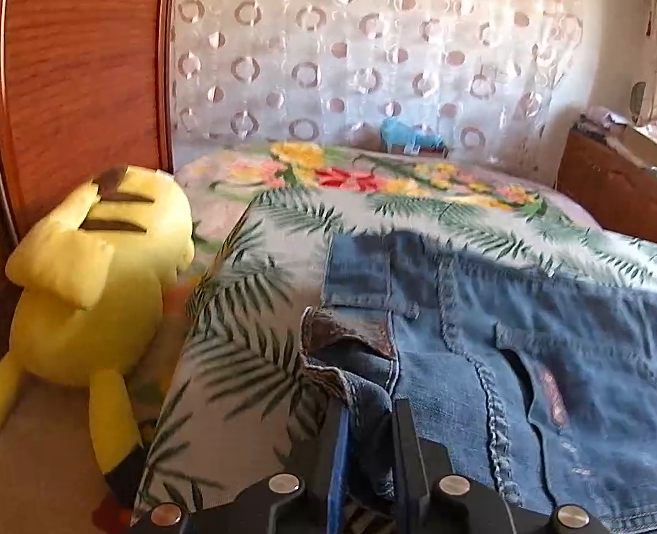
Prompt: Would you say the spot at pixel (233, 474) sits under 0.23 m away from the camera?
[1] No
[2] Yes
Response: 2

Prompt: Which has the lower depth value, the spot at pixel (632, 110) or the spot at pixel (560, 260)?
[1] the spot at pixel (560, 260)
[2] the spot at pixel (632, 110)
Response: 1

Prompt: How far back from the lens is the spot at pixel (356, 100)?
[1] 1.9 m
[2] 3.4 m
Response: 1

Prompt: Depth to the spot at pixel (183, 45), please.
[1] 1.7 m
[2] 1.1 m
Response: 1

